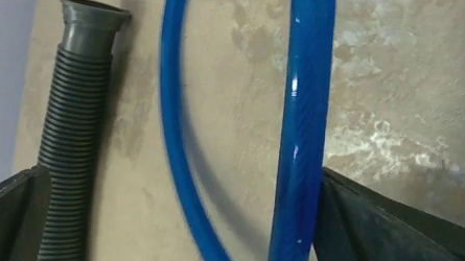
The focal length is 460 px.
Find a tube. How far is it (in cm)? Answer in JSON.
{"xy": [92, 18], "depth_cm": 33.6}
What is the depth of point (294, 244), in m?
0.127
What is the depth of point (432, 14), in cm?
15.4
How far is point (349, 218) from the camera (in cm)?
10.9
